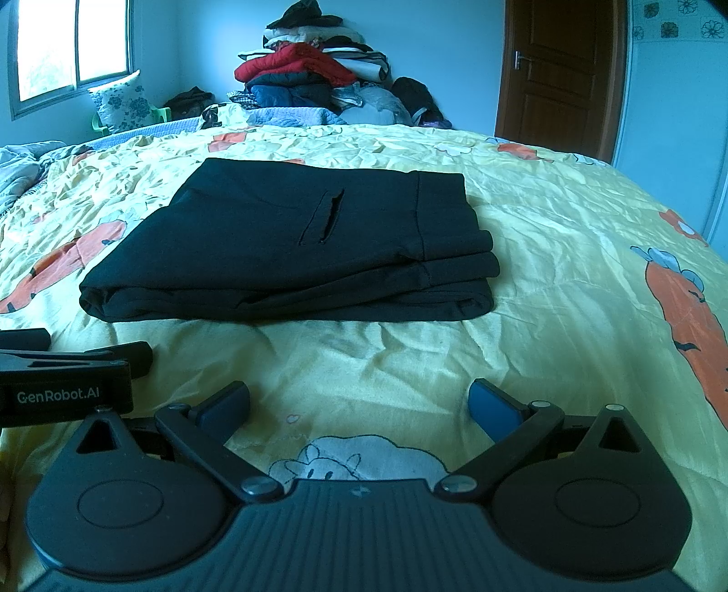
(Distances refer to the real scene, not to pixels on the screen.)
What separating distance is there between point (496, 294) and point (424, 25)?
235.8 centimetres

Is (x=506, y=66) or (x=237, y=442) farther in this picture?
(x=506, y=66)

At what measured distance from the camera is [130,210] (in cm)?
31.9

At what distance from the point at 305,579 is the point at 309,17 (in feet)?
7.47

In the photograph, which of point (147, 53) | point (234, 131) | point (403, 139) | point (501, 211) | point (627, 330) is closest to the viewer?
point (627, 330)

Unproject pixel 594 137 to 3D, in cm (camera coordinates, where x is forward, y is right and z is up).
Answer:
(172.6, 158.2, 116.4)

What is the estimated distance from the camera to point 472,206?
312 millimetres

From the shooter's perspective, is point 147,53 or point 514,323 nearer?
point 514,323

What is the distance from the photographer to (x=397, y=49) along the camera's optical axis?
1.79 m

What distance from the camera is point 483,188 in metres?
0.36

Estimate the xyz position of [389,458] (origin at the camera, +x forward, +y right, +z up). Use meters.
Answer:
(0.119, 0.009, -0.058)

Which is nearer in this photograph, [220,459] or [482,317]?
[220,459]

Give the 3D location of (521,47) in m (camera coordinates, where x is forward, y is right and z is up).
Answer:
(1.535, 1.007, 1.667)

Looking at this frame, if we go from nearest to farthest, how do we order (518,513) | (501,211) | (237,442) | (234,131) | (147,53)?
(518,513), (237,442), (501,211), (234,131), (147,53)

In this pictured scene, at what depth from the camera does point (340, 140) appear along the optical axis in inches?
21.07

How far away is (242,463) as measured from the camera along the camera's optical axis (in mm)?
63

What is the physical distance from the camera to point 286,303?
0.17 m

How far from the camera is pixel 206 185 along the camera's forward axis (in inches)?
11.01

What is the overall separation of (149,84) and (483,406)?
296.8cm

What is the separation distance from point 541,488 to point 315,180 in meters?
0.27

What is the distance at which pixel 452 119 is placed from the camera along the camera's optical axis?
2019mm

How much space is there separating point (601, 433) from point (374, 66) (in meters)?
2.15

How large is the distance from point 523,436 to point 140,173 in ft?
1.94
